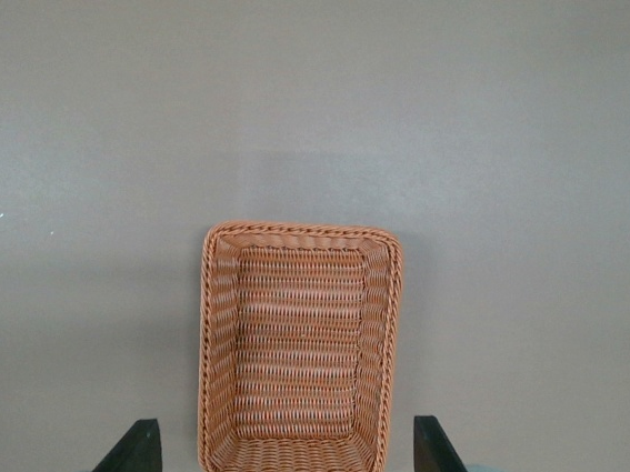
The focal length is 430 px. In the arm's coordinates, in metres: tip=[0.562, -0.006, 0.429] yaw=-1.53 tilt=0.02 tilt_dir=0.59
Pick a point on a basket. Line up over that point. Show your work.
Basket: at (302, 299)
Where the gripper would land: (307, 280)
Offset right in the picture ≈ -0.007 m
Offset up in the picture ≈ -0.026 m
Picture right, in the arm's axes = (cos(yaw), sin(yaw)) = (cos(-1.53), sin(-1.53)) = (0.041, -0.999)
Picture up, in the arm's axes = (-sin(yaw), cos(yaw)) = (0.999, 0.041)
Move = offset right · picture right + offset up · picture up = -0.007 · (0.041, -0.999) + (-0.026) · (0.999, 0.041) = (-0.026, 0.006) m
New position = tip + move = (0.562, -0.006) + (-0.026, 0.006) = (0.536, 0.000) m
Length of the move = √((-0.026)² + 0.006²) = 0.027 m
Lined up to begin with (within 0.02 m)? 0.027 ≥ 0.02, so no
